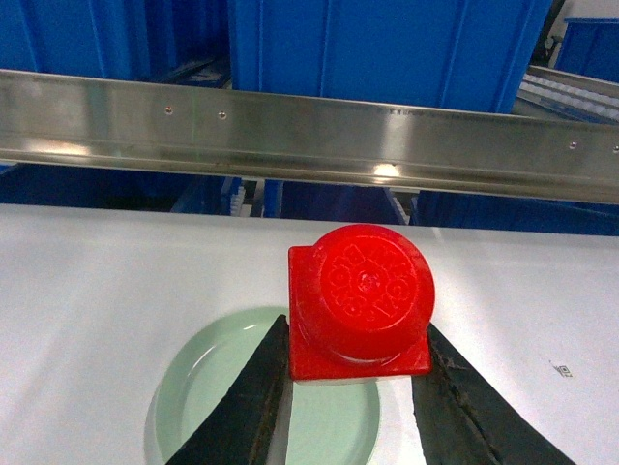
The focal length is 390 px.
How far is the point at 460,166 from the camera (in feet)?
1.500

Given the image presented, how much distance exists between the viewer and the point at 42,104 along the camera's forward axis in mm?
388

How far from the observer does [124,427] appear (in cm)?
30.0

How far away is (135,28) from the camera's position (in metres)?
0.387

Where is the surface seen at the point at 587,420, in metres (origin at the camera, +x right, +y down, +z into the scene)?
(0.240, 0.162, 0.345)

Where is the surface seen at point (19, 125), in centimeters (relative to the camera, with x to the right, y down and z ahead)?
(-30.8, -11.7, 39.9)

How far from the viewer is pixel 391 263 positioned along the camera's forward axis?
7.9 cm

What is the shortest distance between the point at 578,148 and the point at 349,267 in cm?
48.8

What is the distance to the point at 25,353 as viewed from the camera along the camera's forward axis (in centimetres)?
34.4

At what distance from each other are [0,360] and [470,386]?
41.0cm

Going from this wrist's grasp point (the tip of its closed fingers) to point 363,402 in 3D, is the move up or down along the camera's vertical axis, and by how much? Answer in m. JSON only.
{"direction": "down", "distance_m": 0.117}

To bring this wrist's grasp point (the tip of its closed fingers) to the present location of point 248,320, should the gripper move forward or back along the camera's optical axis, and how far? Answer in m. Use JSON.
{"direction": "forward", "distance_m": 0.276}

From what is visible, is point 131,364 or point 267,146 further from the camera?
point 267,146

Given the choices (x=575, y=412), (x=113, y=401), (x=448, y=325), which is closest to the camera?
(x=113, y=401)

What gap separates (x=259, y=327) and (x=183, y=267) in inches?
4.99

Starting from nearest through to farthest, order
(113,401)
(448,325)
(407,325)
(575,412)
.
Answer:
(407,325) → (113,401) → (575,412) → (448,325)

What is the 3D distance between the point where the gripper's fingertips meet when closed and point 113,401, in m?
0.298

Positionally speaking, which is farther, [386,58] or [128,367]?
[386,58]

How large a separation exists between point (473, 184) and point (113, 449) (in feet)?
1.470

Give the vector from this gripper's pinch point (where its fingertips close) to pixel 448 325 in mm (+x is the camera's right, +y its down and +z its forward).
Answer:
(131, 70, 317)

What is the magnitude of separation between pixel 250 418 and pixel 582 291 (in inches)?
21.15

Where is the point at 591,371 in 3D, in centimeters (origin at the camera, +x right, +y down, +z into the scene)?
(27.3, 13.3, 38.7)

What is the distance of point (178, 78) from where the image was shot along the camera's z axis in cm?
43.4

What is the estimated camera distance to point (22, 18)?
14.13 inches

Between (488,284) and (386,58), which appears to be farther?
(488,284)

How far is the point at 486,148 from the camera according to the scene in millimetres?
445

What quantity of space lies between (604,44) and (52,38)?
4.159 feet
